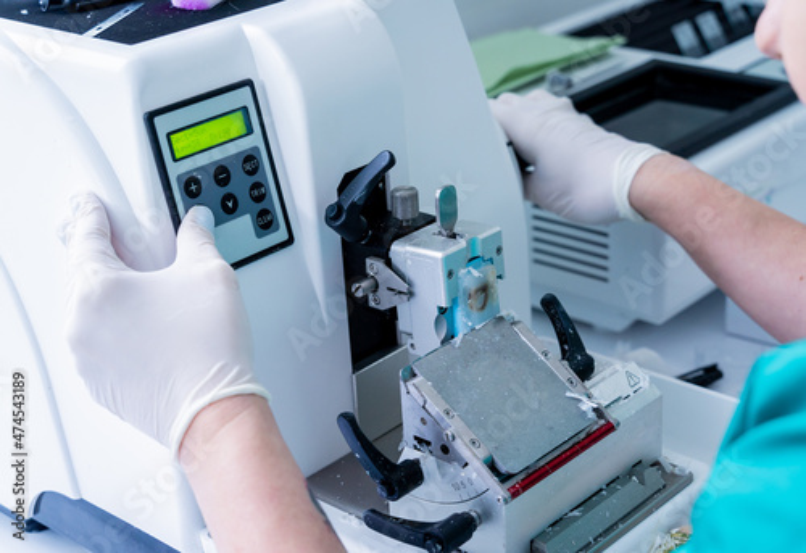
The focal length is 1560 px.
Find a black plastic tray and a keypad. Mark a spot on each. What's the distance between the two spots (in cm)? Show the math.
Black plastic tray: at (681, 103), depth ≈ 170.6 cm
Keypad: at (232, 191), depth ≈ 110.5 cm
Offset across the image ≈ 44.3 cm
Depth offset = 170.6 − 110.5 = 60.1 cm
Distance = √(offset across the image² + depth offset²) = √(44.3² + 60.1²) = 74.7 cm
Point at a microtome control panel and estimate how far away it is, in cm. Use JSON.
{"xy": [223, 170], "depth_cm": 110.0}
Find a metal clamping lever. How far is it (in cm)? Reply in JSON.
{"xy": [357, 199], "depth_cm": 110.0}
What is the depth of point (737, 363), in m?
1.56
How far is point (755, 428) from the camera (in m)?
0.92
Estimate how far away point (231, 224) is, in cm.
110.8
